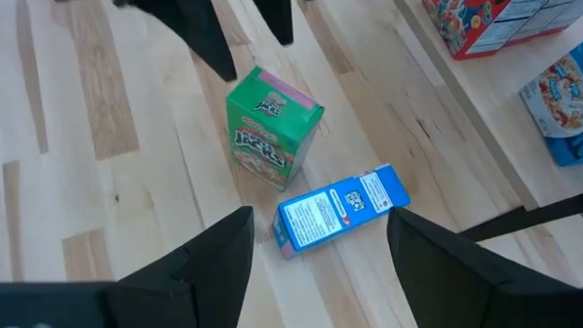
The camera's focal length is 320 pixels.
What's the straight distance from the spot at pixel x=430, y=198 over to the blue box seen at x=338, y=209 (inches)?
About 6.3 inches.
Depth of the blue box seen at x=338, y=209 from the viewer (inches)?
About 11.1 inches.
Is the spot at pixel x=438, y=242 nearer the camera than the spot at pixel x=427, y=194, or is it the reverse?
The spot at pixel x=438, y=242.
